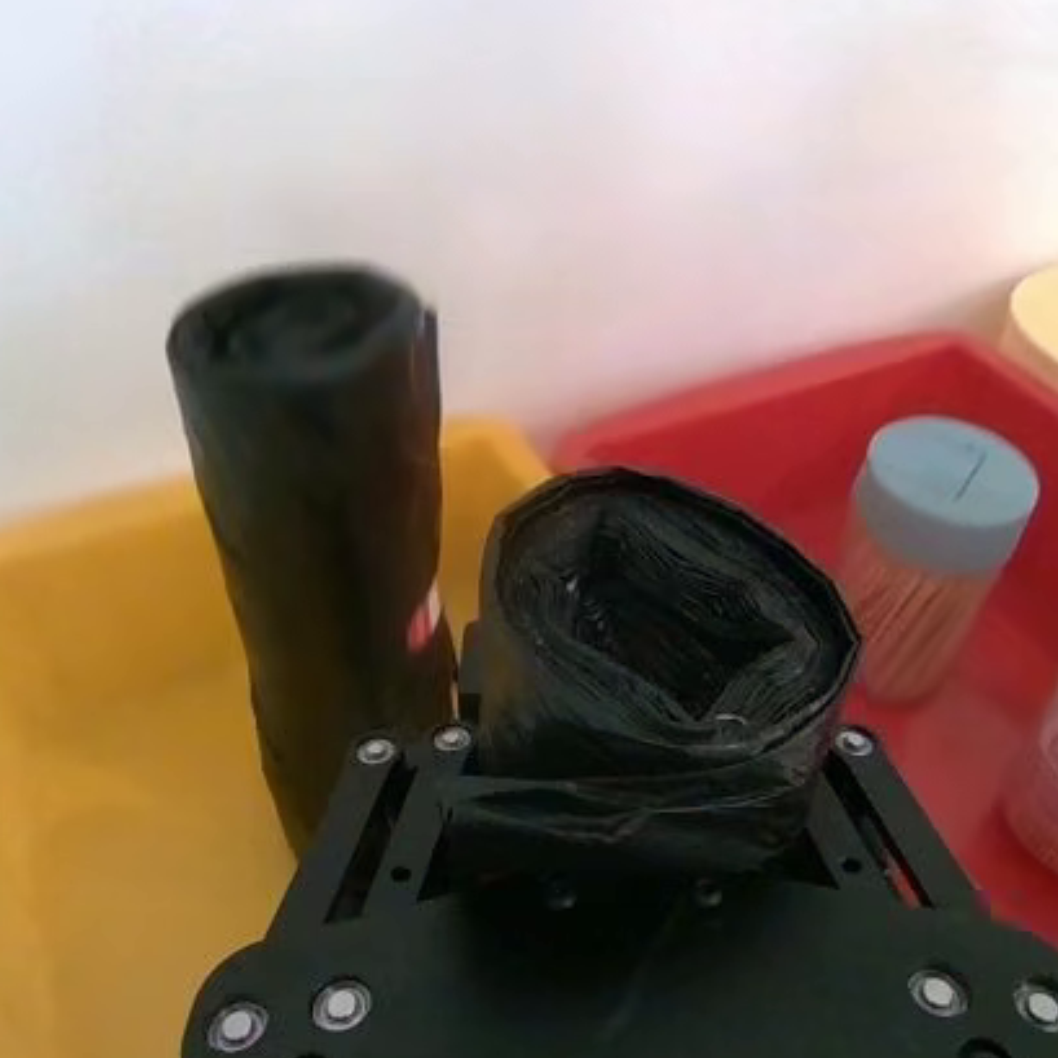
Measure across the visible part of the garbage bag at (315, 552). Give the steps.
True size ≈ 4.6 cm
Edge pixels: (224, 573), (439, 524)
Apparent size = √((439 − 224)² + (573 − 524)²) = 221 px
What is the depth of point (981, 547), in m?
0.295
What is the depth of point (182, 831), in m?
0.284
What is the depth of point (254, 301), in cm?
20.2
